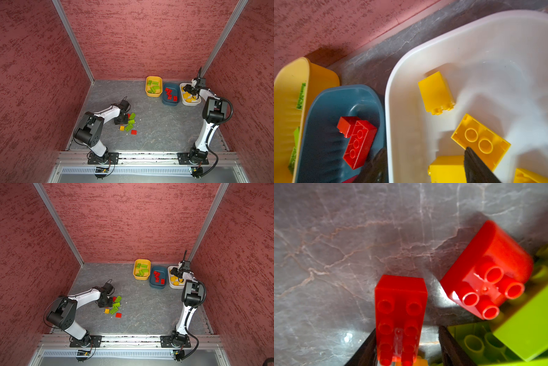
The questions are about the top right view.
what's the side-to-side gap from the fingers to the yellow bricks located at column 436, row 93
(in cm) right: 1.6 cm
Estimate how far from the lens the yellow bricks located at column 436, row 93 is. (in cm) 14.2 cm
